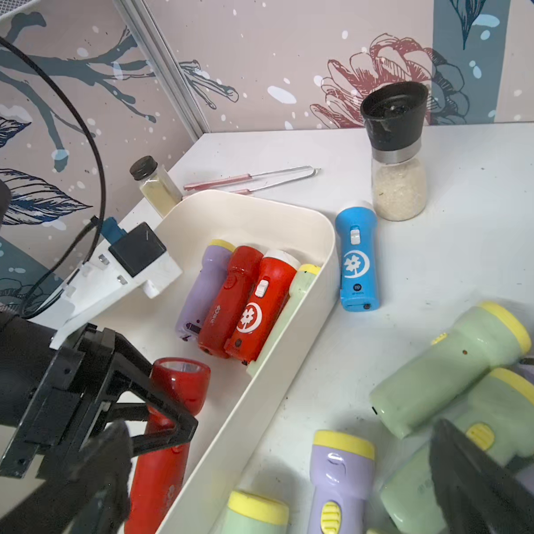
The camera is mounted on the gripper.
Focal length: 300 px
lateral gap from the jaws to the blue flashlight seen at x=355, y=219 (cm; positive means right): 8
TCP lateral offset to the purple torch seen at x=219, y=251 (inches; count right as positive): -3
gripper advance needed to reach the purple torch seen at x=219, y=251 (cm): 28
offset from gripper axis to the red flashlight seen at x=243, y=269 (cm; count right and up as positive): [-5, -7]
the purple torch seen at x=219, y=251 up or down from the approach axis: down
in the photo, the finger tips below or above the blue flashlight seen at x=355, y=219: below
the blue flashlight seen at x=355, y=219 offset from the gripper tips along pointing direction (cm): 26
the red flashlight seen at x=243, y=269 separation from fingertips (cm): 26
